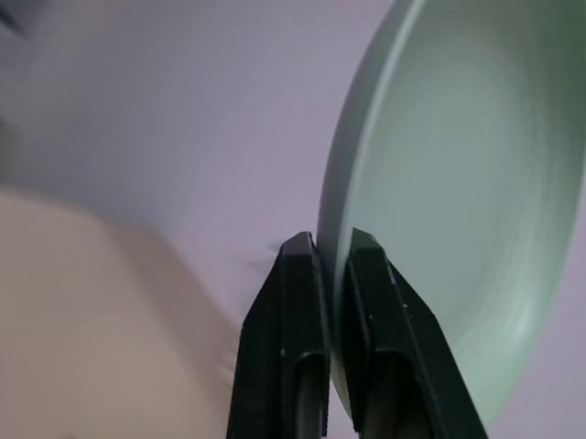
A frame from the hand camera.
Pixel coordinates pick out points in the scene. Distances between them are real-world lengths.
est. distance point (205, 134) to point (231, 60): 17.8 centimeters.
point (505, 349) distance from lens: 17.6 centimeters.
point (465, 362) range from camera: 16.4 centimeters.
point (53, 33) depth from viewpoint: 88.1 centimeters.
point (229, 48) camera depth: 82.0 centimeters.
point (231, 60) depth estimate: 82.1 centimeters.
